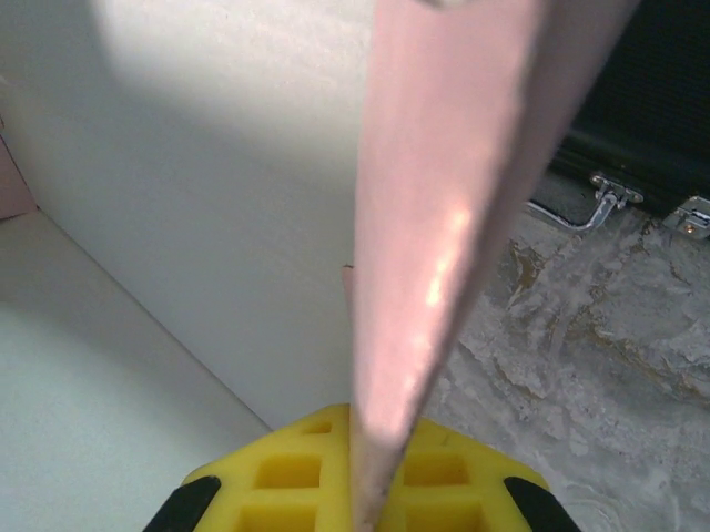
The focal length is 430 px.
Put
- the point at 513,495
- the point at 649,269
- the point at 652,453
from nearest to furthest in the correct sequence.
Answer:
the point at 513,495 < the point at 652,453 < the point at 649,269

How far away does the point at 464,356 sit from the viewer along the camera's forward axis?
11.99 inches

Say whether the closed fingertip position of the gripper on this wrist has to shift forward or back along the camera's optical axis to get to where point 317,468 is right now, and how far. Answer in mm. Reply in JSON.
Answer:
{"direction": "back", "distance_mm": 22}

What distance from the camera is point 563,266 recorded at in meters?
0.313

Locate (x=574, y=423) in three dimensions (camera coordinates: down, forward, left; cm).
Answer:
(10.3, 28.0, -14.2)

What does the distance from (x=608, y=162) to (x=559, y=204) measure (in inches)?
1.98

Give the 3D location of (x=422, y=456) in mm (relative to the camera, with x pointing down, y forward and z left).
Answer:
(31, 71, -11)

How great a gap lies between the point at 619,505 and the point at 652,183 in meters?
0.203

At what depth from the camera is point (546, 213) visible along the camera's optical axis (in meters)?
0.319

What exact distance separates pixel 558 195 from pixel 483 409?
17.0 cm

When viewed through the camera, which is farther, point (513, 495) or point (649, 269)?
point (649, 269)

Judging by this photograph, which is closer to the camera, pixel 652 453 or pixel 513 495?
pixel 513 495

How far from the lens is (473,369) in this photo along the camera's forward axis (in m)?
0.301

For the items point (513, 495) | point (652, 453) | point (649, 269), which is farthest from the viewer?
point (649, 269)

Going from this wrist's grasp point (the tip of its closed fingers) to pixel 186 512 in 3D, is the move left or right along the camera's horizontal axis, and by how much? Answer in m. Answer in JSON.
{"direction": "left", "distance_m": 0.023}

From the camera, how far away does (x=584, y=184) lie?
32.0cm

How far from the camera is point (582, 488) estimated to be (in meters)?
0.268

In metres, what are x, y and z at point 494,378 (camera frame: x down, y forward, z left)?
(0.077, 0.297, -0.095)

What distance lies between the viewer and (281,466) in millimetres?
72

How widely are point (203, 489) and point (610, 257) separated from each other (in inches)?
12.73

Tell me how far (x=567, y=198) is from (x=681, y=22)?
13.0 cm

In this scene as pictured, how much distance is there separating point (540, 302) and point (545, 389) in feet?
0.198

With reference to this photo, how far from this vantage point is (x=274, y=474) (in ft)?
0.235

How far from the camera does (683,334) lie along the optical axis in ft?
0.937

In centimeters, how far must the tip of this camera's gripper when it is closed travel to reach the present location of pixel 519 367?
23.4

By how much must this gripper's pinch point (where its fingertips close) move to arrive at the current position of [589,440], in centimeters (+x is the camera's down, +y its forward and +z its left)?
(7.6, 18.2, -14.9)

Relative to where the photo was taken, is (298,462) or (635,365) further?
(635,365)
